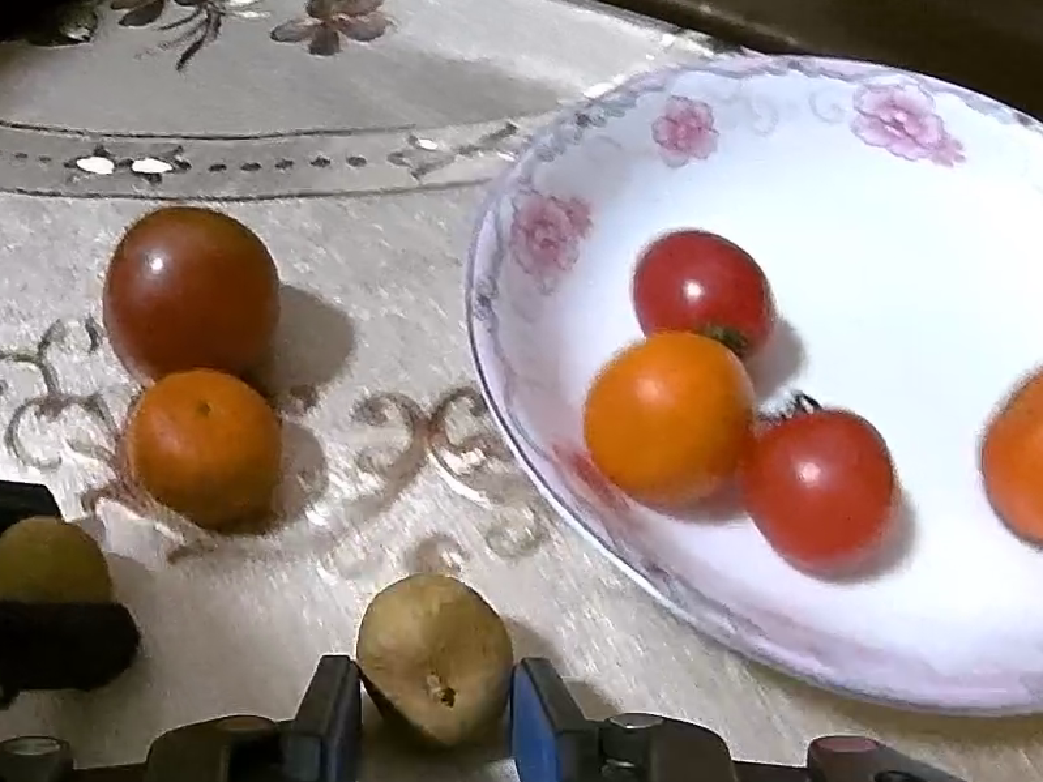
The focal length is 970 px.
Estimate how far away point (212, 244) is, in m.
0.193
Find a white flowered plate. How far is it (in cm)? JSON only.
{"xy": [935, 142], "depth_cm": 22.5}
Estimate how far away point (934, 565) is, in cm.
16.9
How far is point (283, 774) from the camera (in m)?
0.097
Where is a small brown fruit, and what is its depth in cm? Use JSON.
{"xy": [47, 563], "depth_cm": 16.3}
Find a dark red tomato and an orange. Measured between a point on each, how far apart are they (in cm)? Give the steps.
Dark red tomato: pixel (191, 293), depth ≈ 19.1 cm
Orange: pixel (204, 445), depth ≈ 18.1 cm
Gap in the image plane ≈ 3.2 cm
Depth gap = 19.1 - 18.1 = 1.0 cm
Straight-line distance = sqrt(gap in the image plane^2 + depth gap^2) = sqrt(3.2^2 + 1.0^2) = 3.4 cm
